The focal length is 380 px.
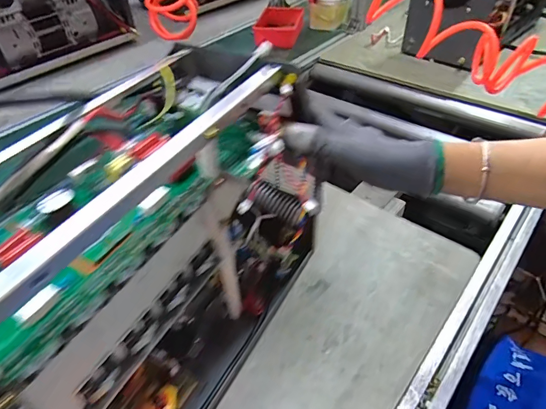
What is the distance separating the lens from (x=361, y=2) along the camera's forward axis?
47.38 inches

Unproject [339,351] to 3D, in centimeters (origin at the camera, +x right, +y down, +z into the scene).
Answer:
(8.1, 18.1, 48.1)

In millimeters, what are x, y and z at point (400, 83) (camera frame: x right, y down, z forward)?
(321, -306, 981)

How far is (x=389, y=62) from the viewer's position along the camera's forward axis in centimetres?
106.7

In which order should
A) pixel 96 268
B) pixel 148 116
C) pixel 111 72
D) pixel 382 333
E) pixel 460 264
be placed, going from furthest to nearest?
pixel 111 72, pixel 460 264, pixel 382 333, pixel 148 116, pixel 96 268

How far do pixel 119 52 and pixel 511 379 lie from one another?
4.304 ft

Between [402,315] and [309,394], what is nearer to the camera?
[309,394]

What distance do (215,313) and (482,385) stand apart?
362 millimetres

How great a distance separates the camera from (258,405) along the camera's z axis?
1.441ft

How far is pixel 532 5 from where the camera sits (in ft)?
3.902

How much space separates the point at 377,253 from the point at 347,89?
631 millimetres

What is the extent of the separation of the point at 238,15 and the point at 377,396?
1.472m

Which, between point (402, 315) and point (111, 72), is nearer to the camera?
point (402, 315)

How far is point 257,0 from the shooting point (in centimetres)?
149.5

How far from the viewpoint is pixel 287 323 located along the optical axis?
505 mm

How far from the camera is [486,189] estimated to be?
365 millimetres

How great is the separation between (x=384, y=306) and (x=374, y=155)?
0.247 m

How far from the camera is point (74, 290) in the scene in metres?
0.255

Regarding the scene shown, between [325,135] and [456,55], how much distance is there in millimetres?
802

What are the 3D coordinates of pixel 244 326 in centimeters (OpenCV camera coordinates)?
(-3.8, 15.8, 50.0)

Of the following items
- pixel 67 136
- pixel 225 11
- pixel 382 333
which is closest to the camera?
pixel 67 136

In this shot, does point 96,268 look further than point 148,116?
No

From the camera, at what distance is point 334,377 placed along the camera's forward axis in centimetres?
45.7
